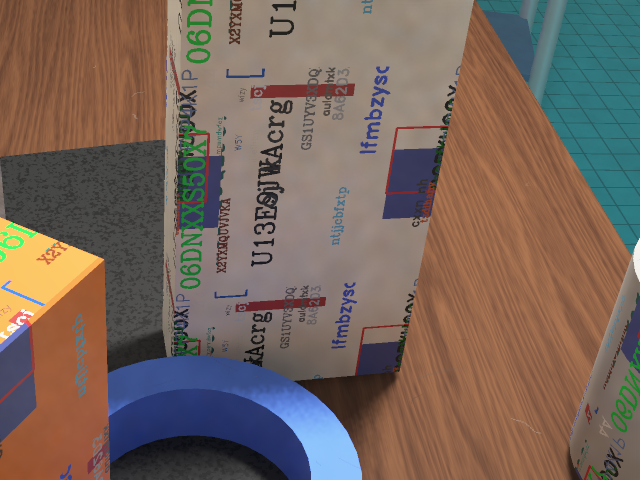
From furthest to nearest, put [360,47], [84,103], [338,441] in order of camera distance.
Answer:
[84,103] → [338,441] → [360,47]

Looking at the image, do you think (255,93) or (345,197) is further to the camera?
(345,197)

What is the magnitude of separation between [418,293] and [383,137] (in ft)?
0.434

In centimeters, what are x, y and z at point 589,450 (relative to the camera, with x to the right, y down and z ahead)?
(9.6, 7.5, 37.7)

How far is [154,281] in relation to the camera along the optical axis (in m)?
0.457

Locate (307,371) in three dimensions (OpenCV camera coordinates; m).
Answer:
(-0.005, 0.051, 0.415)

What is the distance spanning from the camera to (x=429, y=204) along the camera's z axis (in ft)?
1.237

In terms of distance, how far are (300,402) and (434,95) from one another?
0.382 ft

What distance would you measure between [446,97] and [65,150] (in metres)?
0.247

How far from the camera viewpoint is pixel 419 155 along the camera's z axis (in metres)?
0.363

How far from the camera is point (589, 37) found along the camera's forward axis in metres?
2.140

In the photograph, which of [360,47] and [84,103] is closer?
[360,47]

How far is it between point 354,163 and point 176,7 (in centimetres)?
7.9

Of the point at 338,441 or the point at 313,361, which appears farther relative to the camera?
the point at 313,361

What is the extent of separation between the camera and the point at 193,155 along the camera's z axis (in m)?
0.343

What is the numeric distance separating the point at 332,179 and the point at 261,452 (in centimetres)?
10.3

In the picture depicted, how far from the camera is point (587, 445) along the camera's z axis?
37.9cm

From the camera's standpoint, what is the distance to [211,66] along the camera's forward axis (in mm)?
325

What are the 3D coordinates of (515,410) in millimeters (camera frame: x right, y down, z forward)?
(77, 67, 419)

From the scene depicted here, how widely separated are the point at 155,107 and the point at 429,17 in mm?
275

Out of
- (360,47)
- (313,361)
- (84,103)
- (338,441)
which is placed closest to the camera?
(360,47)

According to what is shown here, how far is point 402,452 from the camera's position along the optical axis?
39.6 centimetres

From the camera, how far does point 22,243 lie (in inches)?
8.47
